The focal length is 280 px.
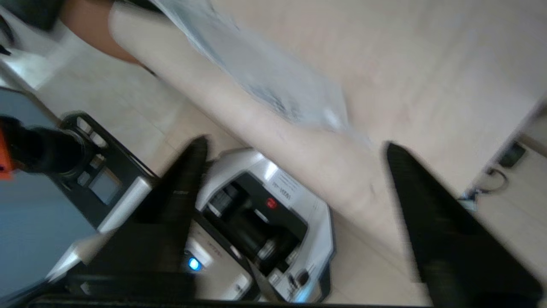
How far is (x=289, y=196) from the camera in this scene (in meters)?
0.836

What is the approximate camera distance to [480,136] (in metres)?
0.246

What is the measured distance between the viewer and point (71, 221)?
1.078 m

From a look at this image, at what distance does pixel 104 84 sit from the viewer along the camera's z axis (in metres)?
1.408

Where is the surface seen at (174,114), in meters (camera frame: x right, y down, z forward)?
(-0.466, -0.188, 1.265)

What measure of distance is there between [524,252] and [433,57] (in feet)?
3.496

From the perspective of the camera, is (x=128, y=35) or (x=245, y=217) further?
(x=245, y=217)

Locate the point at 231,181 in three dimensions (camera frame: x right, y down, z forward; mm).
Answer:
(-146, 86, 907)

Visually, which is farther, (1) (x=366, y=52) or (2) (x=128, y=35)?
(2) (x=128, y=35)

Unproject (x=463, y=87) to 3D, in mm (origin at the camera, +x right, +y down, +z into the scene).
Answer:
(175, -64, 254)

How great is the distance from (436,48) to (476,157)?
0.360 ft

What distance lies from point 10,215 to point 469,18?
3.987 ft

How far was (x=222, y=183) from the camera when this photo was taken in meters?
0.901

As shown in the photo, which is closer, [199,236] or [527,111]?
[527,111]

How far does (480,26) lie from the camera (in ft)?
0.833

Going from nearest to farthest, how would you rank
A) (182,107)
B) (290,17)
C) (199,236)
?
(290,17)
(199,236)
(182,107)

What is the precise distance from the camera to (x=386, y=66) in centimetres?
27.6

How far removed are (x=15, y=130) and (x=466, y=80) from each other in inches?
24.97

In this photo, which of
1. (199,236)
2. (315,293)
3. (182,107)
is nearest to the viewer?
(199,236)

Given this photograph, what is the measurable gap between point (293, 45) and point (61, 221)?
1173mm

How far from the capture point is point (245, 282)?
0.473m

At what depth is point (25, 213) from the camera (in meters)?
0.888

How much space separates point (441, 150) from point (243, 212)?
2.483 ft
